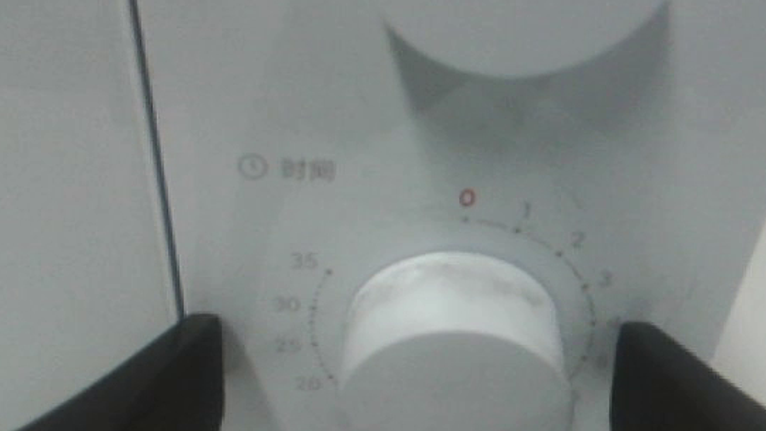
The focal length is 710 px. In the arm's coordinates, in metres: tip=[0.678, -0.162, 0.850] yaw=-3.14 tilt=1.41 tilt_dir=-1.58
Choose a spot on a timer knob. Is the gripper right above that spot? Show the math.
Timer knob: pixel (454, 358)
Where the gripper would land: (427, 367)
Error right in the image ≈ 0.002 m
Error up in the image ≈ -0.012 m
Image right, in the arm's axes = (cos(yaw), sin(yaw)) = (cos(-3.14), sin(-3.14)) = (-1.000, -0.002)
Image up, in the arm's axes = (-sin(yaw), cos(yaw)) = (0.002, -1.000)
Move = error right × image right + error up × image up = 0.002 × (-1.000, -0.002) + (-0.012) × (0.002, -1.000) = (-0.002, 0.012) m
Target = tip + move = (0.678, -0.162) + (-0.002, 0.012) = (0.676, -0.150) m
Length of the move = √((-0.002)² + 0.012²) = 0.012 m
Lined up (within 0.02 m)? 0.012 < 0.02, so yes
